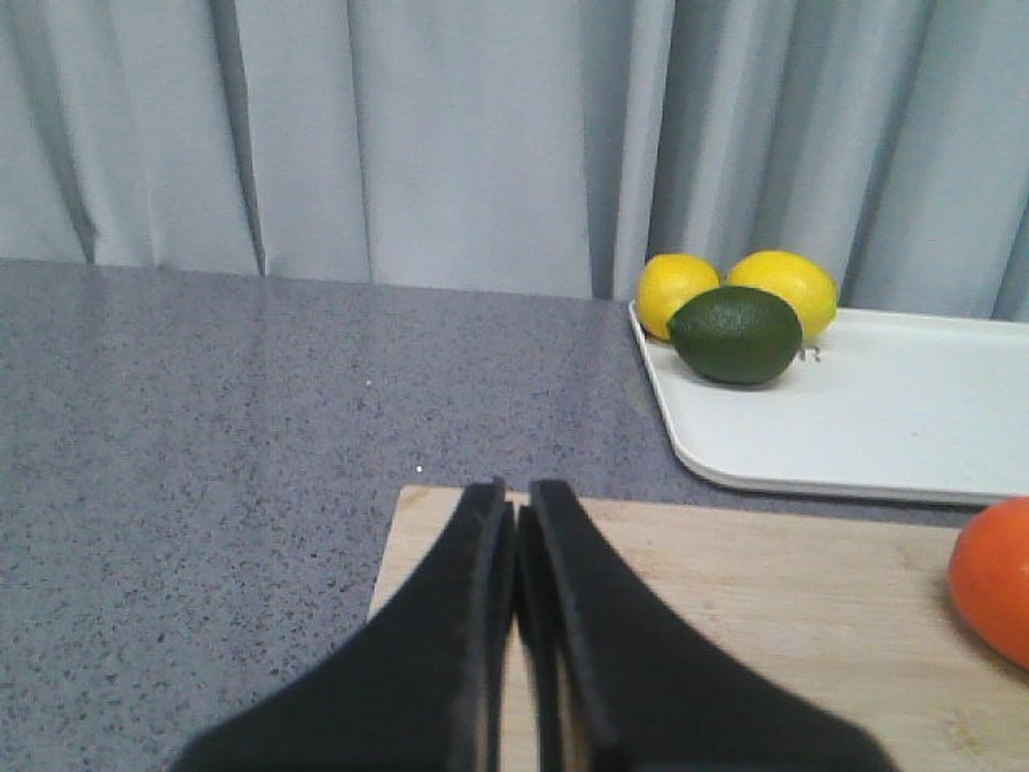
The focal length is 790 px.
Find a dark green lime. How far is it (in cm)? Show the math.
Pixel: (733, 333)
Opposite edges: (671, 335), (801, 335)
Size in the image = 801 - 671 = 130 px
Actual size ≈ 8.3 cm
Distance from the camera = focal length * actual size / size in the image = 790 * 8.3 / 130 = 50.4 cm
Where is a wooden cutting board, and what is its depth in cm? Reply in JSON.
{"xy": [833, 607], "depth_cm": 33.0}
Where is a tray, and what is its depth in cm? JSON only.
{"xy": [906, 406], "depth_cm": 53.2}
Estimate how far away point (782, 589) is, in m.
0.336
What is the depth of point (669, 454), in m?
0.456
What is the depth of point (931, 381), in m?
0.570
